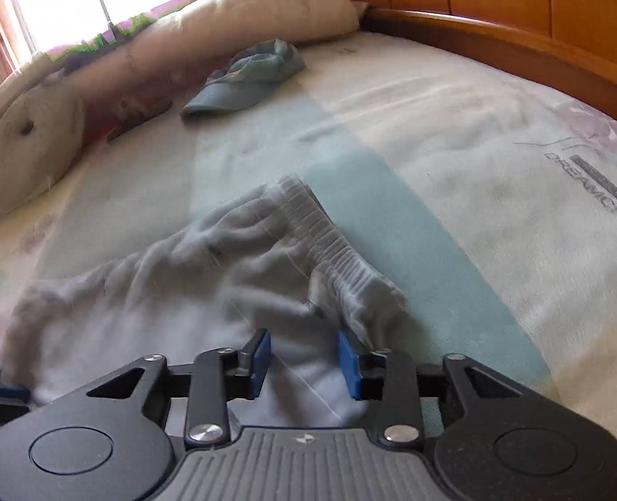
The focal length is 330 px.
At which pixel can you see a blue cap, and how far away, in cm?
[245,80], 49.4 cm

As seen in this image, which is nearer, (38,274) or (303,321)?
(303,321)

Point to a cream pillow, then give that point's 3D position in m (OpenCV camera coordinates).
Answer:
[250, 9], at (-0.141, -0.596, 0.650)

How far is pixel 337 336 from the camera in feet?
0.504

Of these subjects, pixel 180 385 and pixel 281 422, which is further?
pixel 281 422

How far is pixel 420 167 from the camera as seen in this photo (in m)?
0.249

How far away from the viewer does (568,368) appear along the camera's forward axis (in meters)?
0.114

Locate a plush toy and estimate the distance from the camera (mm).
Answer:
(32, 143), 518 mm

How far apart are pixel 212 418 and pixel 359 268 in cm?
10.7

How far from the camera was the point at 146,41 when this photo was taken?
629mm

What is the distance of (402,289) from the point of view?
6.85 inches

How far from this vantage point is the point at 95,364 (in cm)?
18.5

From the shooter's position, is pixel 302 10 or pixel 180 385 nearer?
pixel 180 385

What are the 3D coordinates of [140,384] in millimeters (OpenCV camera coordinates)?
(-43, 34, 72)

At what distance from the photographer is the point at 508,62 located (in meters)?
0.396

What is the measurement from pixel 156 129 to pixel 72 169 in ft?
0.762

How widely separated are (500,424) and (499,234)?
0.515 feet

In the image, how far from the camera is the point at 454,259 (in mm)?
178

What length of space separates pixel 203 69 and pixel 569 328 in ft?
2.837

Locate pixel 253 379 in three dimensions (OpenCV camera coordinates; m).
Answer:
(-0.017, 0.040, 0.096)
